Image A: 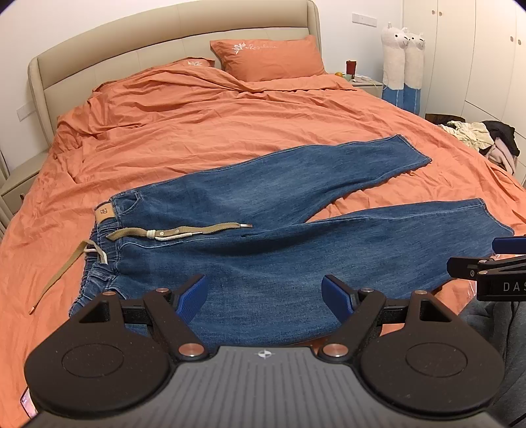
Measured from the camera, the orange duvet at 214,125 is 0.805 m away.
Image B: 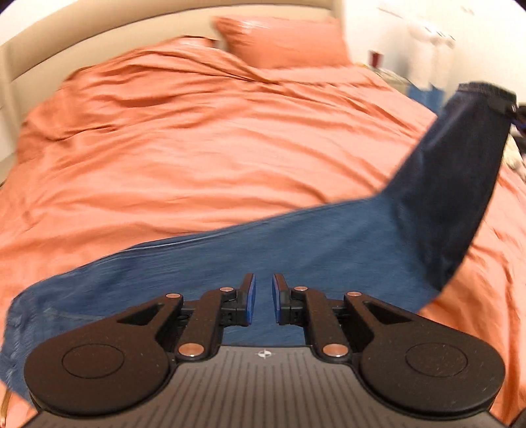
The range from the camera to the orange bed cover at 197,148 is 0.509 m.
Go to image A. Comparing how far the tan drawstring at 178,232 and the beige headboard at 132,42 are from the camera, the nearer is the tan drawstring.
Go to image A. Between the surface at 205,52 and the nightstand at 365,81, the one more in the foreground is the surface at 205,52.
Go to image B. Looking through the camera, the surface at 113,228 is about 0.336 m away.
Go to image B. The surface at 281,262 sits 0.317 m from the camera.
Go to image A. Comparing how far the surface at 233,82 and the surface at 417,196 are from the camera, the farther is the surface at 233,82.
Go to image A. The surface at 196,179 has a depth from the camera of 0.565 m.
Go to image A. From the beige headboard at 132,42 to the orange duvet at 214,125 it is 0.881 m.
